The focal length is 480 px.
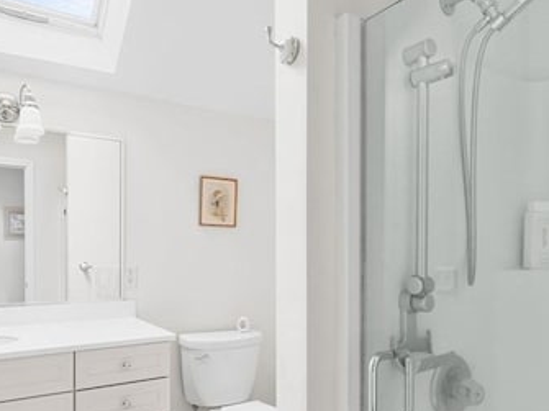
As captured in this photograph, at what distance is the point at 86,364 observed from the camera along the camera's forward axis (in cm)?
170

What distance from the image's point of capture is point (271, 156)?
9.48 feet

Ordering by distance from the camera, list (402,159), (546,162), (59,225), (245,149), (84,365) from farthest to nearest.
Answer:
1. (245,149)
2. (59,225)
3. (84,365)
4. (402,159)
5. (546,162)

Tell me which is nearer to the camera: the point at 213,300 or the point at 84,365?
the point at 84,365

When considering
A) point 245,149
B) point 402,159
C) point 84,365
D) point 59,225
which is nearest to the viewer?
point 402,159

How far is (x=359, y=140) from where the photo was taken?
3.80ft

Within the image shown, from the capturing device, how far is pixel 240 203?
9.05ft

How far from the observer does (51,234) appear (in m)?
2.19

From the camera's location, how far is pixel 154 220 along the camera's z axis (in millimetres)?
2448

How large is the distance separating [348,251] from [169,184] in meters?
1.58

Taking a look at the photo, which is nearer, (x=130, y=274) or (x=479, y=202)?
(x=479, y=202)

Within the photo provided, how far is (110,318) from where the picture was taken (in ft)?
7.39

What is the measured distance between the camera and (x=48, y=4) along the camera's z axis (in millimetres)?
2212

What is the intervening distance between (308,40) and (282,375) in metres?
0.77

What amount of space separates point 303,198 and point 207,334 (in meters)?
1.60

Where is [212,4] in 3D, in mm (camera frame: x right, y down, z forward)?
(-276, -855, 2177)

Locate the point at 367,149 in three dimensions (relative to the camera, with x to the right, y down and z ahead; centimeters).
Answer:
(22, -12, 116)

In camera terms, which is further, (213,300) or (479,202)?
(213,300)

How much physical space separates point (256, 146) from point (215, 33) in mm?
721

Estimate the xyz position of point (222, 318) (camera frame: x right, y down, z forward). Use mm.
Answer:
(-296, 633, 2611)

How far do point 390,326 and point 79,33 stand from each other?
78.0 inches

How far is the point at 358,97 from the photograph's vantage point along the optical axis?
1.16 m

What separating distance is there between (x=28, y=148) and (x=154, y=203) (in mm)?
626
